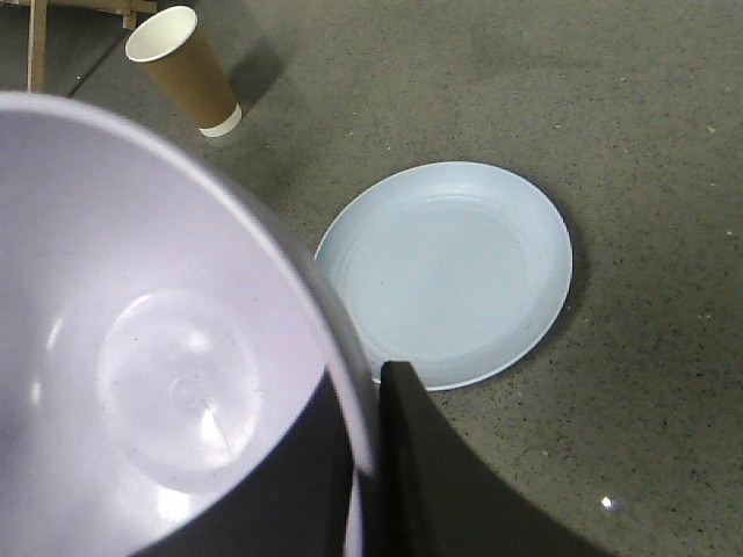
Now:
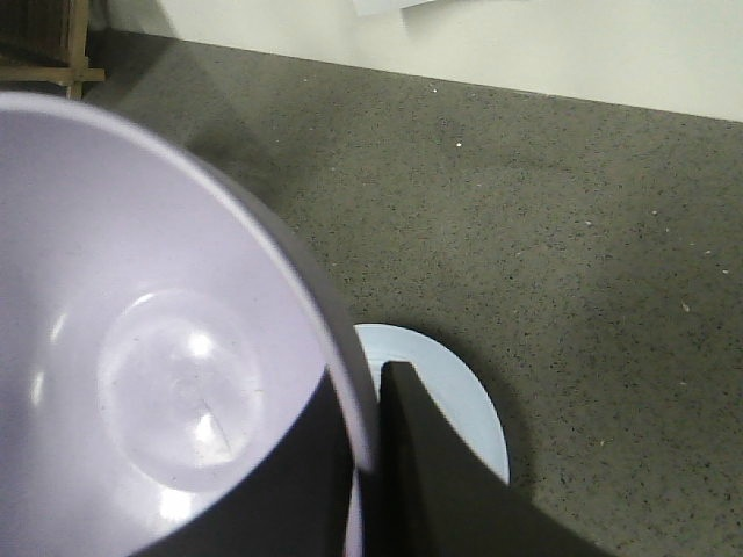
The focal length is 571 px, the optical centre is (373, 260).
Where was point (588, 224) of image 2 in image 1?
[622, 80]
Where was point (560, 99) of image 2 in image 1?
out of view
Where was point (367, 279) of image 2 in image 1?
[427, 141]
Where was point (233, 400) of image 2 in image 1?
moved
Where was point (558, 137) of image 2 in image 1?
[591, 18]
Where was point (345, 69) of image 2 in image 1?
out of view
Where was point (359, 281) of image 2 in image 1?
[420, 143]
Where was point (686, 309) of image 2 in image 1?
[712, 132]
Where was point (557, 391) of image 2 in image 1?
[605, 201]
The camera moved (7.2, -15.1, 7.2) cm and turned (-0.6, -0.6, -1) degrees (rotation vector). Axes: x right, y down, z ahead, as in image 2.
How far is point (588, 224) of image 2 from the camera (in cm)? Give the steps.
In image 1: (622, 80)
Lens distortion: small
With the camera's turn undone = (622, 80) rotated by (0.6, 0.6, 1) degrees = (633, 77)
Disparity in y = 77 - 224 = -147 px
Pixels from centre = 77 - 260 = -183 px
Depth = (focal length * move down - pixels from centre * move ahead) / disparity = (571 * (-15.1) - (-183) * 7.2) / (-147) = (-8622.1 - (-1317.6)) / (-147) = -7304.5 / (-147) = 49.7 cm
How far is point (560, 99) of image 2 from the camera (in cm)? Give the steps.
In image 1: out of view, so can't triangulate
Depth by eye ~ 58.7 cm
